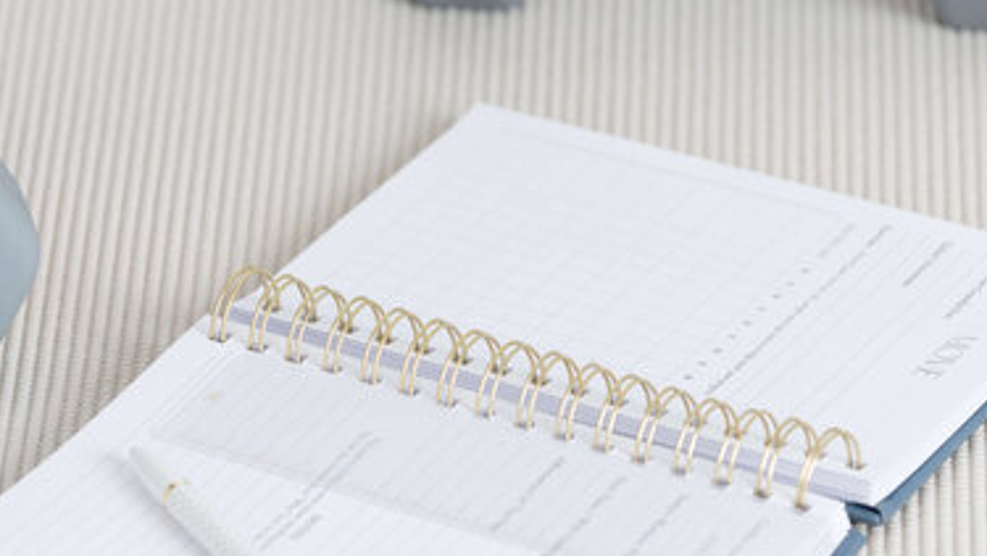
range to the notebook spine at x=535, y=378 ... 122.2 cm
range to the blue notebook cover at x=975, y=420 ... 123.1 cm
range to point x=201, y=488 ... 119.3 cm
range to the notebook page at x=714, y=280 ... 128.0 cm
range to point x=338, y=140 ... 138.3 cm
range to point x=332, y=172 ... 136.6 cm
